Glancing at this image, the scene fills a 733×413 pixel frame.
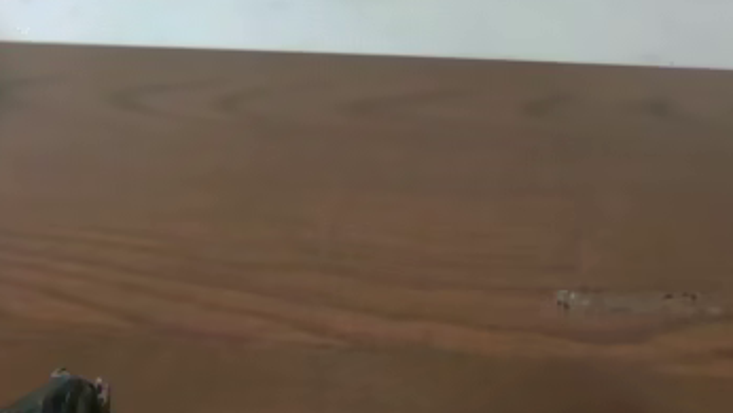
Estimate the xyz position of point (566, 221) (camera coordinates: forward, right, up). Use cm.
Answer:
(39.1, 11.7, -0.9)

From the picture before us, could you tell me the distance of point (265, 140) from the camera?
1.616 ft

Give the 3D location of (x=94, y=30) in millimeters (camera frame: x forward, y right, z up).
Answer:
(668, -254, 166)

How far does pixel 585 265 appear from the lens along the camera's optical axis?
35.8 cm

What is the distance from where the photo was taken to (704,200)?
0.399 metres

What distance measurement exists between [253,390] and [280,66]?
354 mm

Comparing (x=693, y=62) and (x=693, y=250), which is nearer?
(x=693, y=250)

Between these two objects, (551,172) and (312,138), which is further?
(312,138)

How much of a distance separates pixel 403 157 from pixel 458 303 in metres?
0.146

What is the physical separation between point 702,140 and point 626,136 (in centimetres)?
5.2

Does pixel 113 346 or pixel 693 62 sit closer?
pixel 113 346

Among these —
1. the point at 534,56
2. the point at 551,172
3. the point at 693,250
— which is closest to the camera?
the point at 693,250

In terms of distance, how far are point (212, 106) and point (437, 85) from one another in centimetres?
17.6

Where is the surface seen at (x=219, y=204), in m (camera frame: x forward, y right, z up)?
(0.430, -0.088, 0.002)

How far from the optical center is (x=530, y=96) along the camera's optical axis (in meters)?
0.525

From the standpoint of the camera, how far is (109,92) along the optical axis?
575mm

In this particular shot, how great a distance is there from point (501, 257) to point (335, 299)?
0.302 ft

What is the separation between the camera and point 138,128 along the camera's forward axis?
20.44 inches

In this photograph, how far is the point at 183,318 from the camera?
35.0cm

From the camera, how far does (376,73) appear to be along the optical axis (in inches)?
22.80

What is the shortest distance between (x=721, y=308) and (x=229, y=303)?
0.245 m

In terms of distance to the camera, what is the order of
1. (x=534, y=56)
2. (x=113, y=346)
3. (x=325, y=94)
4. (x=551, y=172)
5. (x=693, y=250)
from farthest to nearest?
1. (x=534, y=56)
2. (x=325, y=94)
3. (x=551, y=172)
4. (x=693, y=250)
5. (x=113, y=346)

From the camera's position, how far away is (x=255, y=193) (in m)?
0.438
